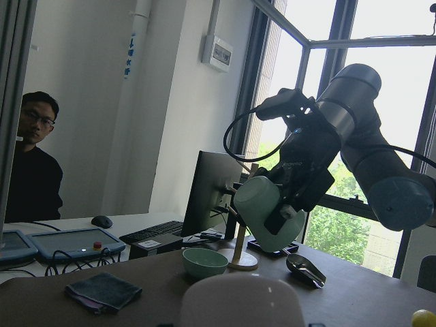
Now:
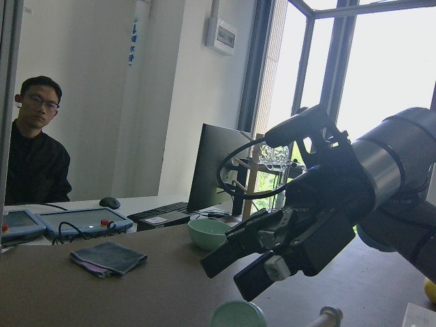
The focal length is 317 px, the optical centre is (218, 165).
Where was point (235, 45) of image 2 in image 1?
[230, 62]
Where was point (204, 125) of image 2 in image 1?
[201, 152]
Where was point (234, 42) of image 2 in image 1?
[230, 60]
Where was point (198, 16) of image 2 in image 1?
[195, 34]
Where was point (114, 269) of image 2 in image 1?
[109, 305]
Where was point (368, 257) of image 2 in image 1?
[357, 287]
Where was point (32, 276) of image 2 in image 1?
[28, 313]
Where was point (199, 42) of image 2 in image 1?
[195, 58]
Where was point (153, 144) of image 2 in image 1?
[146, 158]
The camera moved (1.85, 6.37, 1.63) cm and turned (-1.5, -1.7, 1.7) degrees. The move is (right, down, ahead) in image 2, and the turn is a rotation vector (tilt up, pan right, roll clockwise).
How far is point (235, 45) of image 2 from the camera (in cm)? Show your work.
Same point in image 1: (230, 62)
Lens distortion: small
Without the rotation = (230, 62) rotated by (1.5, 1.7, -1.7) degrees = (236, 52)
Parallax in y = 52 - 45 = 7 px, too small to triangulate
Depth by eye ≈ 301.7 cm
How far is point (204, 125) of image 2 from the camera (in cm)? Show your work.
Same point in image 1: (201, 152)
Lens distortion: small
Without the rotation = (201, 152) rotated by (1.5, 1.7, -1.7) degrees = (210, 144)
Parallax in y = 144 - 125 = 19 px
Pixels from centre = 144 - 165 = -21 px
Depth = (focal length * move down - pixels from centre * move ahead) / parallax = (317 * 6.37 - (-21) * 1.63) / 19 = (2019.29 - (-34.23)) / 19 = 2053.52 / 19 = 108.1 cm
